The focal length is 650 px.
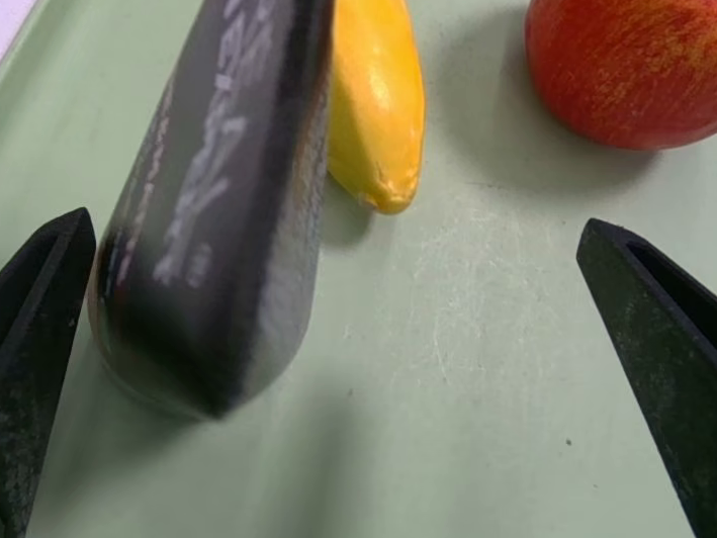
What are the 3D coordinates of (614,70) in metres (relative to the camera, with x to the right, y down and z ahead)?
(0.070, -0.055, 0.187)

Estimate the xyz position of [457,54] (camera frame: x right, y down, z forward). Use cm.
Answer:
(3.4, -7.5, 22.9)

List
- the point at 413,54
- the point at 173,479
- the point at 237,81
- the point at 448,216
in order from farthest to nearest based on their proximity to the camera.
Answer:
1. the point at 448,216
2. the point at 413,54
3. the point at 173,479
4. the point at 237,81

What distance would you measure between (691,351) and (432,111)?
13.9cm

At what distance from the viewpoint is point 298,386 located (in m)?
0.174

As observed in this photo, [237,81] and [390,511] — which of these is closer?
[237,81]

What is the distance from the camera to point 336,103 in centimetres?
17.0

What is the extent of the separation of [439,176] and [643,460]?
0.335 ft

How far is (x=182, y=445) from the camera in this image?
0.160 meters

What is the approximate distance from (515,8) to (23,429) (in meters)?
0.224

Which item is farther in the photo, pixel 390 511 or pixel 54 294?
pixel 390 511

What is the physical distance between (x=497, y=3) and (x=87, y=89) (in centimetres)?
15.0

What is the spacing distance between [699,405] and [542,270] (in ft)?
0.383

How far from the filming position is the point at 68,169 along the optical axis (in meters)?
0.174

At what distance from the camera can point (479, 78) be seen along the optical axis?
22.8cm

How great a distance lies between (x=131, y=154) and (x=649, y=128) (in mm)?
152

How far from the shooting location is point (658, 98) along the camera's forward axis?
0.188m

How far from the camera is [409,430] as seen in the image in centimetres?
17.9

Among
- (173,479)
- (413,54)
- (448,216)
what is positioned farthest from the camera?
(448,216)

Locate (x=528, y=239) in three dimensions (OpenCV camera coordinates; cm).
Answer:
(5.3, -1.0, 21.1)

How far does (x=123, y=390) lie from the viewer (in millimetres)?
160

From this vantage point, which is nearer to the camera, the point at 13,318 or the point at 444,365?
the point at 13,318

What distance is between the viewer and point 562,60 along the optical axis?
7.84 inches
